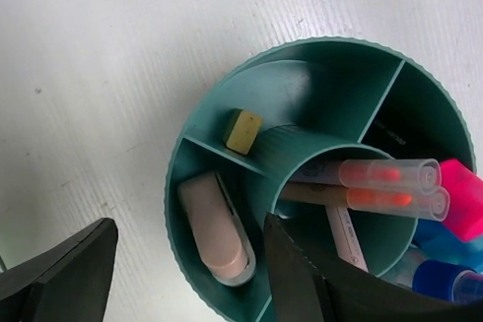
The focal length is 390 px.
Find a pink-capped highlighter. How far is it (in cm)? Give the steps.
Pixel: (474, 201)
Endpoints: (446, 226), (482, 180)
Apparent size = sqrt((482 - 446)**2 + (226 - 180)**2) = 58 px
Actual size ~ 2.6 cm
Depth = focal length * actual size / apparent size = 390 * 2.6 / 58 = 17.5 cm
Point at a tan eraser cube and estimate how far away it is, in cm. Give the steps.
Pixel: (241, 130)
Endpoints: (233, 126), (255, 137)
Apparent size = sqrt((255 - 233)**2 + (137 - 126)**2) = 25 px
Actual size ~ 1.3 cm
Depth = focal length * actual size / apparent size = 390 * 1.3 / 25 = 20.3 cm
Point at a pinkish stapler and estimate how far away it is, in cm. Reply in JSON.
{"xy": [216, 227], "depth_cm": 19.3}
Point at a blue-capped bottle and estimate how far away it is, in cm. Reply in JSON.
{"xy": [449, 281], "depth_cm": 15.7}
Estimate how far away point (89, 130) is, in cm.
26.5
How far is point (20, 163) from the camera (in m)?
0.27
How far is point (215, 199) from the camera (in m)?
0.20
